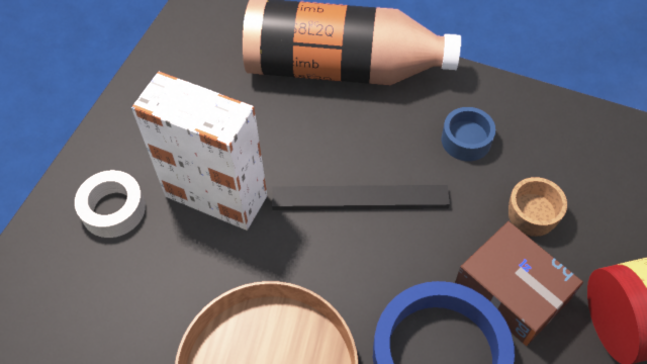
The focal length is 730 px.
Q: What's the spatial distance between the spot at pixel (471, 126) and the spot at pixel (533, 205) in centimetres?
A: 9
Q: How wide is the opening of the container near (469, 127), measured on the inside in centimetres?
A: 3
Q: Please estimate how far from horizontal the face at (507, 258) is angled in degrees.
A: 0
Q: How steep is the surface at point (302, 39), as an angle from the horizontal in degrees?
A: 42
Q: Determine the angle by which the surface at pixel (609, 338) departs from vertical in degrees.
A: 0
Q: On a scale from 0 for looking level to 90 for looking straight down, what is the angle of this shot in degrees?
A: 58
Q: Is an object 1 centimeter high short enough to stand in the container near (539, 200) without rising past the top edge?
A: Yes.
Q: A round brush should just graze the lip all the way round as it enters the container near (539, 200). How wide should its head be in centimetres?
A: 4
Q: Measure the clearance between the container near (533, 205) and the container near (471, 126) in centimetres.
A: 4
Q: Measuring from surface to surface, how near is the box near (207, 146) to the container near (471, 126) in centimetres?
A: 16
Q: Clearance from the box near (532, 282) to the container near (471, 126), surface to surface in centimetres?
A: 8
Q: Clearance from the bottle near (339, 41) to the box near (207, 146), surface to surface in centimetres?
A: 9
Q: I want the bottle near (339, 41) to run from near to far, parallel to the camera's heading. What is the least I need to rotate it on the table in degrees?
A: 82
